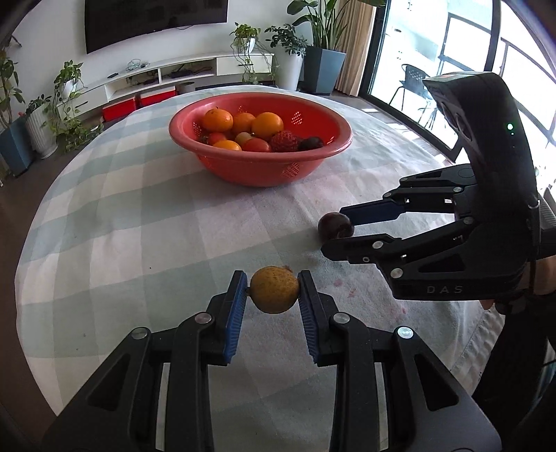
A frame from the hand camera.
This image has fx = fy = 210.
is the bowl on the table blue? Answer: no, the bowl on the table is red.
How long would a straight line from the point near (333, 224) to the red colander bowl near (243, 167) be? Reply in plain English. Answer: 89 mm or so.
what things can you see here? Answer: a red bowl of fruit, a pale table, a black gripper, a dark round item, an orange round item, potted plants, a tv, a low white cabinet and a glass door.
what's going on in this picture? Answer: a black gripper is holding a small dark round thing over a pale table, with a red bowl of fruit behind it and a living room in the background.
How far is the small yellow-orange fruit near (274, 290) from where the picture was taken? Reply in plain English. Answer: The depth is 104 mm.
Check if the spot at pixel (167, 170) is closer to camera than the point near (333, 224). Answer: No
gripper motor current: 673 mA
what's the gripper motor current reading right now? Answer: the gripper motor current is 673 mA.
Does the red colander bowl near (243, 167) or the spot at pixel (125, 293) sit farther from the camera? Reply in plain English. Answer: I'd go with the red colander bowl near (243, 167).
